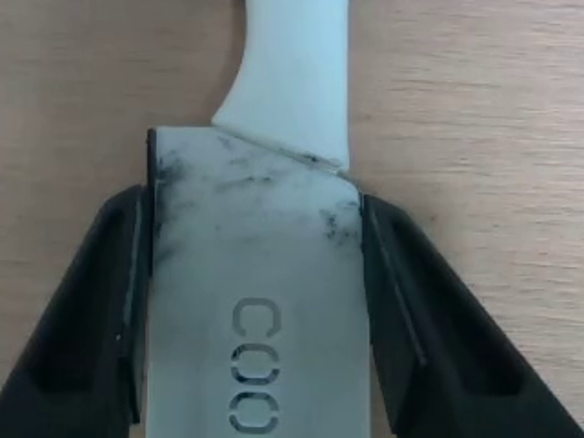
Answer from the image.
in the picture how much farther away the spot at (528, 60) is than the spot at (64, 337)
6.2 centimeters
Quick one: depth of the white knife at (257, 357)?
11.3 centimeters
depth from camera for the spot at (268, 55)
12.7 centimeters
